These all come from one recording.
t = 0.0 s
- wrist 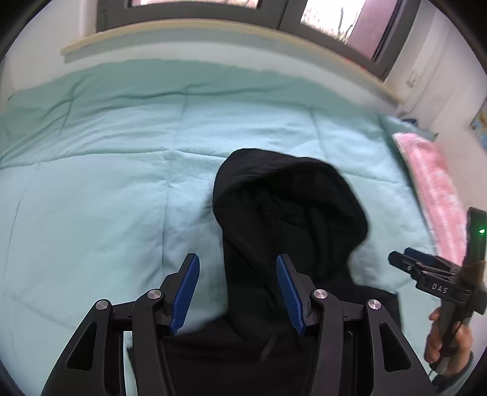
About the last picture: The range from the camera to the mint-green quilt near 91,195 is 23.2 centimeters.
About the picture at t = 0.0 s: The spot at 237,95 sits 40.8 centimeters from the camera.
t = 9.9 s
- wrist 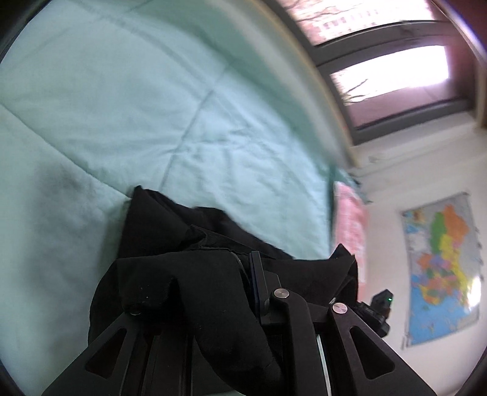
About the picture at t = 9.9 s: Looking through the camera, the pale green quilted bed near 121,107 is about 20.7 centimeters away.
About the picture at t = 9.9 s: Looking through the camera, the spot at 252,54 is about 44.8 centimeters away.
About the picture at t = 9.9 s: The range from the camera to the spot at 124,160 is 21.0 centimeters.
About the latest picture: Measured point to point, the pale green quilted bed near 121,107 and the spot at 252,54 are 46.8 centimeters apart.
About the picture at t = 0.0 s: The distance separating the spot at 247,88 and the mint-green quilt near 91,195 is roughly 42.1 centimeters.
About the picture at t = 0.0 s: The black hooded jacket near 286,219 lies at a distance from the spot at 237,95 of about 33.1 centimeters.
